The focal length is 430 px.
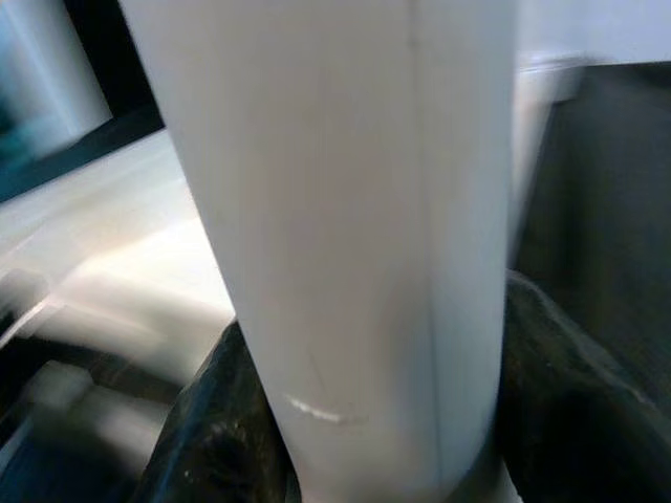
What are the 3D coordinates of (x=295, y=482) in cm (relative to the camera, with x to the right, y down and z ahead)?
(-0.6, 3.7, 6.7)

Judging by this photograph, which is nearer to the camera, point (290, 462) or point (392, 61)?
point (392, 61)

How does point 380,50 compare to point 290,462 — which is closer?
point 380,50

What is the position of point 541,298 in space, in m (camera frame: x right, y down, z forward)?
(0.033, 0.008, 0.069)

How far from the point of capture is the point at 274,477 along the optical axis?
0.202ft

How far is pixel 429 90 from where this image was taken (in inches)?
1.85

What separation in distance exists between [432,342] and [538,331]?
19mm

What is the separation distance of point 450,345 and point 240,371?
3.0 cm

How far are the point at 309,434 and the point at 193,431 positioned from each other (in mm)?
16

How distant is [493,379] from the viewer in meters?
0.060

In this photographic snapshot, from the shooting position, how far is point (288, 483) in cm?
6.5

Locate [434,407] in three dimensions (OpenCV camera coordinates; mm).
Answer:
(13, 21, 56)

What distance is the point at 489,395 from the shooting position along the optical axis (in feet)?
0.197

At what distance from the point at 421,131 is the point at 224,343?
45 millimetres

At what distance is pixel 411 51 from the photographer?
45mm

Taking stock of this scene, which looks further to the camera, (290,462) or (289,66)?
(290,462)

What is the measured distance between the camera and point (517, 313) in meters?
0.065

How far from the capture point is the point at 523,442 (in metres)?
0.062

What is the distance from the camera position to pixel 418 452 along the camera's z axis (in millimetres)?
58

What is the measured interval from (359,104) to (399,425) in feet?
0.134
